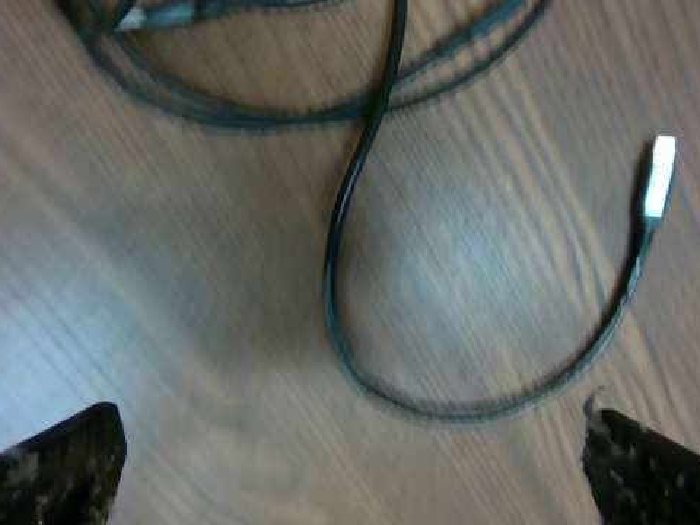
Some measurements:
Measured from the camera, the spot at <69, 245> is 0.175 m away.
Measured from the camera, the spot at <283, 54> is 0.169 m away.
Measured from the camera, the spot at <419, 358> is 0.196 m away.
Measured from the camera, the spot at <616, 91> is 0.183 m away.
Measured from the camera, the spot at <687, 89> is 0.186 m away.
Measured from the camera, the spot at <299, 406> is 0.195 m away.
